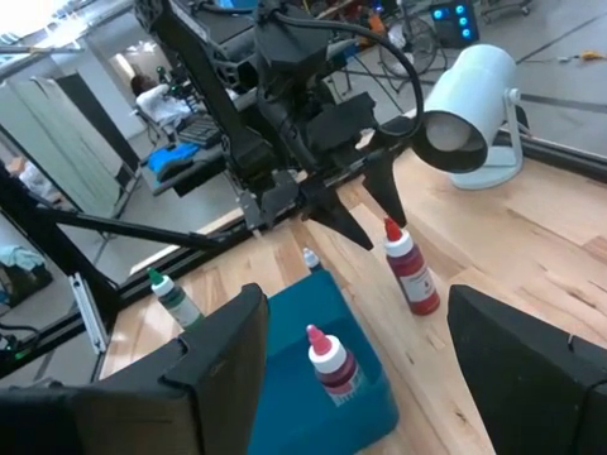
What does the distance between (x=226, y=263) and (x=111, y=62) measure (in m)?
4.579

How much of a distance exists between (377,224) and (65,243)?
1.781 ft

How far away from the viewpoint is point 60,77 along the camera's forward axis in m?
4.422

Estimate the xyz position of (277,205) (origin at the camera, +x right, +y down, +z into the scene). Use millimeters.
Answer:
(-24, -21, 391)

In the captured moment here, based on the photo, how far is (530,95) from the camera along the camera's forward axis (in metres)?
2.745

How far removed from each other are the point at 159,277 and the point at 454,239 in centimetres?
40.0

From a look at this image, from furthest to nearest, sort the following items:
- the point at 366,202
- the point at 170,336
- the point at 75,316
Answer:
the point at 75,316, the point at 366,202, the point at 170,336

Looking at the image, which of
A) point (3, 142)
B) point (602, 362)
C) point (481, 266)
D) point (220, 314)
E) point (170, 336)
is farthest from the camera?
point (3, 142)

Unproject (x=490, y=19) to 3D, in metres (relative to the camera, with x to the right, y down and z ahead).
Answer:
(2.144, -2.390, 4.618)

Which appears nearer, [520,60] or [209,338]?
[209,338]

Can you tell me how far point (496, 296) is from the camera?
1.354 feet

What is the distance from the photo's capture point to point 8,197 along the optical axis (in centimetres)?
67.8

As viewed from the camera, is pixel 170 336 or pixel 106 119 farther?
pixel 106 119

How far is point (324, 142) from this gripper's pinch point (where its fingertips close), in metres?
0.296

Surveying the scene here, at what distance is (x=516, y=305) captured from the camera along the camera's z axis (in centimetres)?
39.3

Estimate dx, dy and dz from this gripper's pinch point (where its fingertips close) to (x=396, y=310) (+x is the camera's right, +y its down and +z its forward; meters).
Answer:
(0.091, 0.075, 0.355)

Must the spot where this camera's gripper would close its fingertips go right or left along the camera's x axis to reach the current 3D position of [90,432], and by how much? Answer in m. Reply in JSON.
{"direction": "left", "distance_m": 0.034}

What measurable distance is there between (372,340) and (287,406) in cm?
11.2

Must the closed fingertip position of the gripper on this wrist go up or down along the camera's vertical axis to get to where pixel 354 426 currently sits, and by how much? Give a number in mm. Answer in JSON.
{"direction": "down", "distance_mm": 140}

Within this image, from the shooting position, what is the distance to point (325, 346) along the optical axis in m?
0.318

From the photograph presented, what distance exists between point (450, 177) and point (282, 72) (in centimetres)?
36.5

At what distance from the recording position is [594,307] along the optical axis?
351 millimetres

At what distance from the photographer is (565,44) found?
313.6 cm

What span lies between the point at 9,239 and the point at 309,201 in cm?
434.1

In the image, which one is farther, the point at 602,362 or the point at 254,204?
the point at 254,204

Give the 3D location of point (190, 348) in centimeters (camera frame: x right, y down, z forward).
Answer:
(-1.9, 2.1, 7.1)

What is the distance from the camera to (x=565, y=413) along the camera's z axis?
2.41 inches
